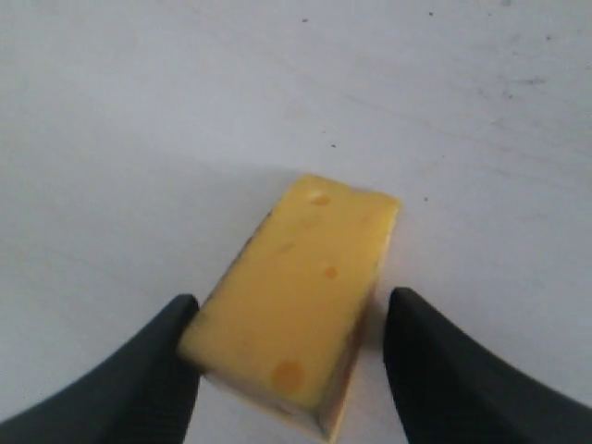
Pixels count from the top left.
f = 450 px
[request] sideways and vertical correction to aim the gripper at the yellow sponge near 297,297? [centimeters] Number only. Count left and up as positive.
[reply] (-0.1, 1.7)
